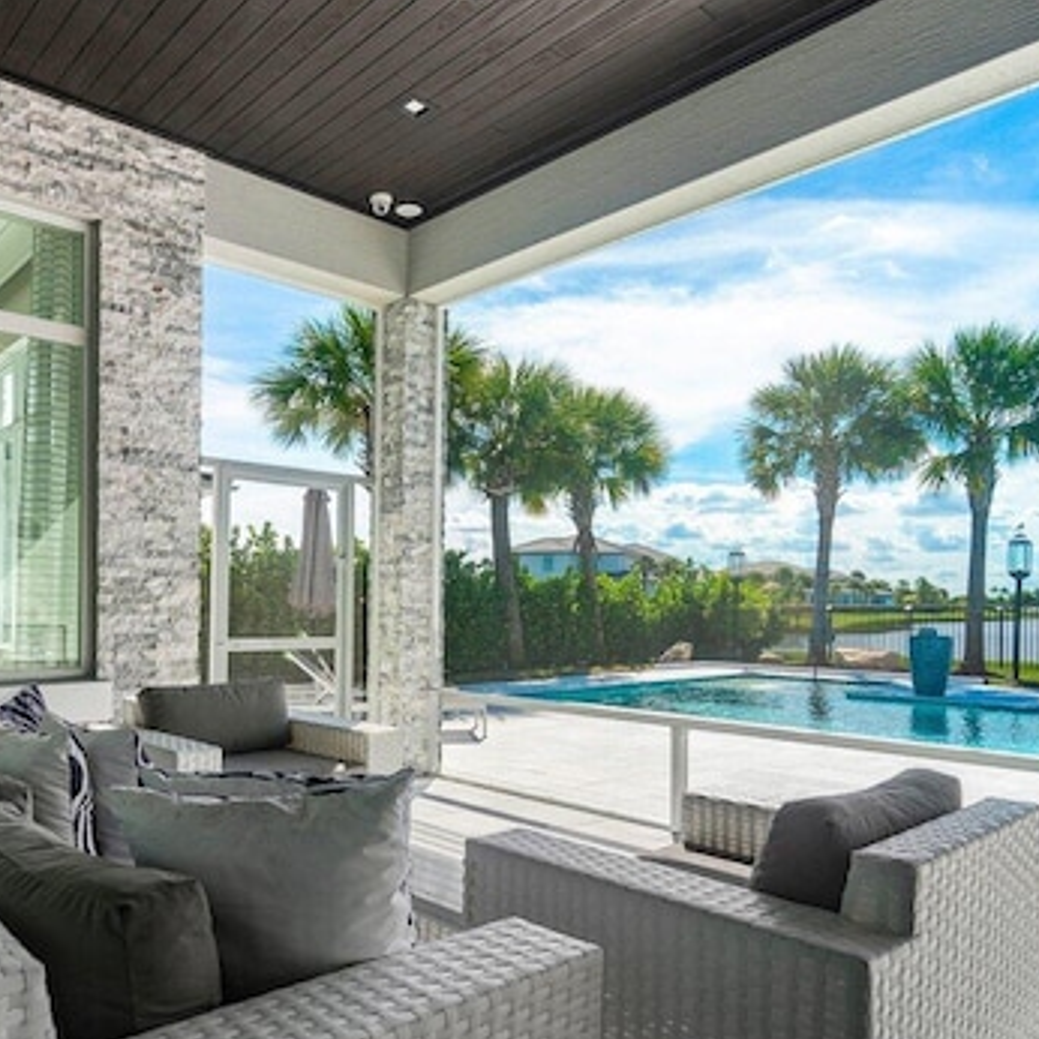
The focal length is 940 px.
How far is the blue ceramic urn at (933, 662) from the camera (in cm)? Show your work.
Endpoints: (930, 627), (930, 698)
Actual span: about 35.5 cm
Span in the image = 698 - 627 = 71 px
Depth = focal length * actual span / span in the image = 940 * 35.5 / 71 = 470.0 cm
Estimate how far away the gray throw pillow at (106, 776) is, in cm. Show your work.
Endpoints: (106, 727), (130, 862)
Actual span: about 31.0 cm
Span in the image = sqrt((130 - 106)^2 + (862 - 727)^2) = 137 px
Depth = focal length * actual span / span in the image = 940 * 31.0 / 137 = 212.7 cm
